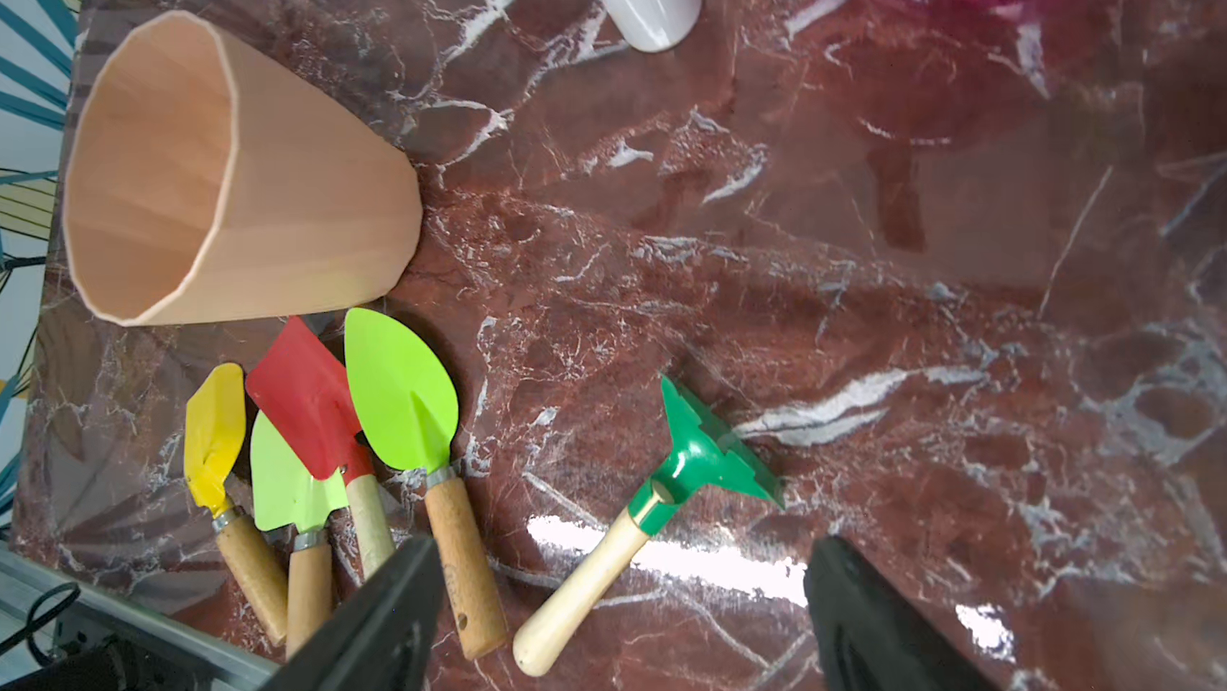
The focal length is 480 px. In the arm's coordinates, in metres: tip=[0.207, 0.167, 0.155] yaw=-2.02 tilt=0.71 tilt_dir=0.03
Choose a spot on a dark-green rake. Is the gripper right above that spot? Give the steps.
Dark-green rake: pixel (697, 459)
Where the gripper would land: (732, 453)
Error right in the picture ≈ -0.016 m
Error up in the picture ≈ -0.003 m
Picture right, in the arm's axes = (cos(yaw), sin(yaw)) = (cos(-2.02), sin(-2.02)) = (-0.434, -0.901)
Picture up, in the arm's axes = (-sin(yaw), cos(yaw)) = (0.901, -0.434)
Move = error right * picture right + error up * picture up = -0.016 * (-0.434, -0.901) + (-0.003) * (0.901, -0.434) = (0.004, 0.016) m
Target = tip + move = (0.207, 0.167) + (0.004, 0.016) = (0.211, 0.183) m
Distance to move = sqrt(0.004^2 + 0.016^2) = 0.016 m
Lined up (within 0.02 m)? 0.016 < 0.02, so yes
